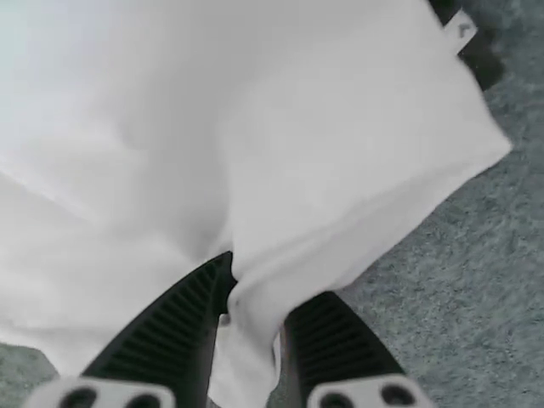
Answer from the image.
What's the depth of point (208, 145) in this frame?
=> About 14.3 centimetres
Please compute the straight-line distance between point (354, 330) and point (467, 30).
=> About 10.4 centimetres
the depth at point (161, 131)?
=> About 14.3 centimetres
From the camera's point of view, is point (467, 30) or point (354, 330) farther away?
=> Point (467, 30)
the depth at point (456, 340)?
=> About 21.7 centimetres
Out of point (148, 13) and point (495, 87), which one is the farther away?
=> Point (495, 87)
